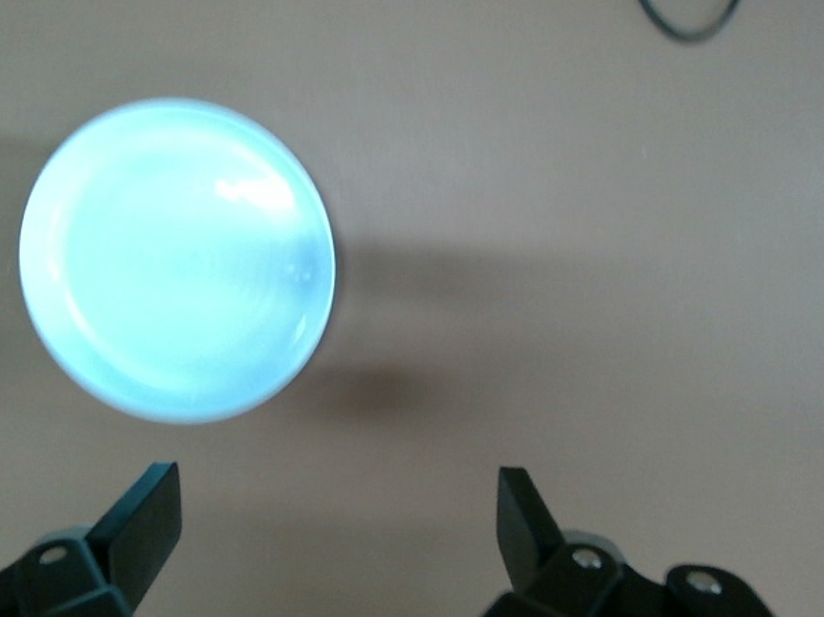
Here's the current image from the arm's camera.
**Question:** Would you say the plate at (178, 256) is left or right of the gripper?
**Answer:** Left

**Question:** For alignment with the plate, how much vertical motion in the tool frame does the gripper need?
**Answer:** Up by 5.6 cm

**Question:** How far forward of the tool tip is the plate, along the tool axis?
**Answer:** 17.7 cm

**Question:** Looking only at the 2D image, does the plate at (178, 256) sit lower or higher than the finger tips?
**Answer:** Higher

